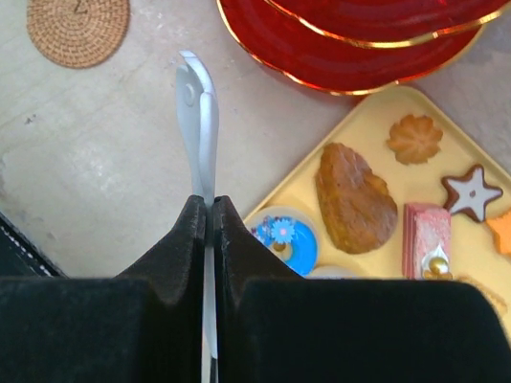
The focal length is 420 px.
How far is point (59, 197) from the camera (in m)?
0.40
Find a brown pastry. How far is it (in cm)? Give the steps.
Pixel: (357, 205)
Opposite edges: (325, 146), (376, 247)
Size in the image = sqrt((376 - 325)^2 + (247 - 146)^2) = 113 px
Physical size ≈ 9.6 cm
Distance from the camera = focal length * physical size / size in the image = 420 * 9.6 / 113 = 35.7 cm
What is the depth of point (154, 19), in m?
0.38
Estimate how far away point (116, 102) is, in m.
0.39
